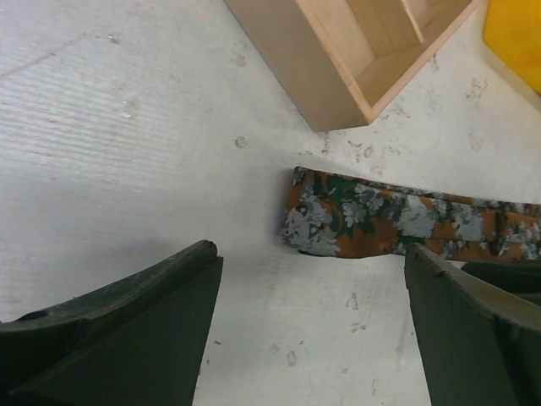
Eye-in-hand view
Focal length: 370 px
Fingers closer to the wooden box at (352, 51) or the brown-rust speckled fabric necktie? The brown-rust speckled fabric necktie
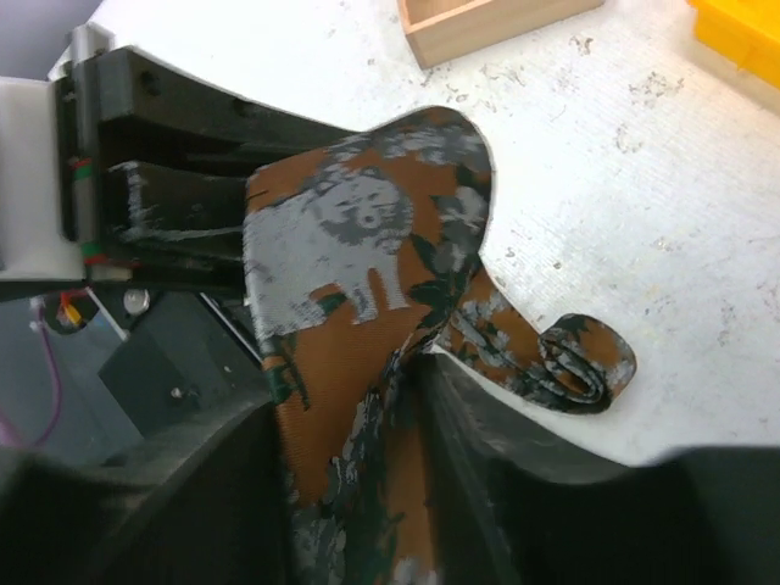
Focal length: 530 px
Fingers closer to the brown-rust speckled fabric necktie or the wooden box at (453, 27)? The brown-rust speckled fabric necktie
